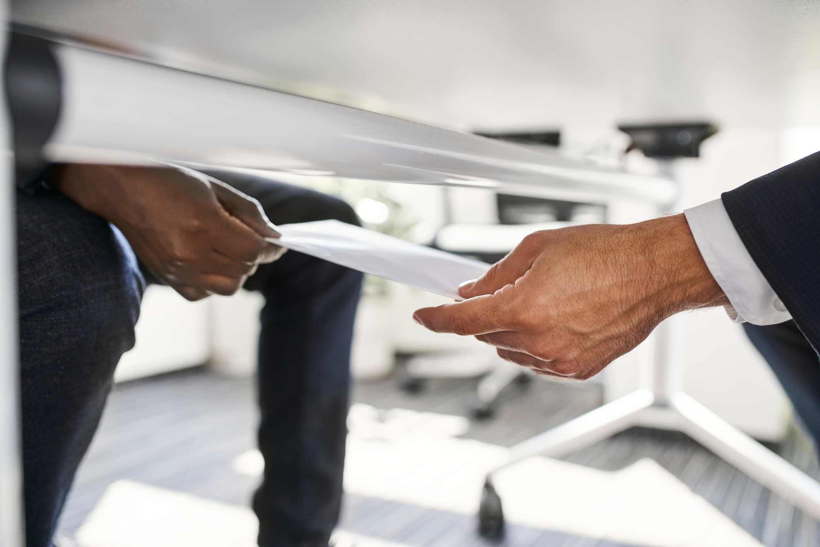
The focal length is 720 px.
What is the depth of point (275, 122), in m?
0.365
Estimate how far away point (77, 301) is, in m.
0.474
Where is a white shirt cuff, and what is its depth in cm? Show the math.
Location: (734, 267)
Edges: (698, 206), (768, 324)
Span in the image = √((768 − 698)² + (324 − 206)²) = 137 px
Actual span ≈ 8.5 cm
Depth = focal length × actual span ÷ span in the image = 720 × 8.5 ÷ 137 = 44.7 cm
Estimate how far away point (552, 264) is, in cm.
45.0
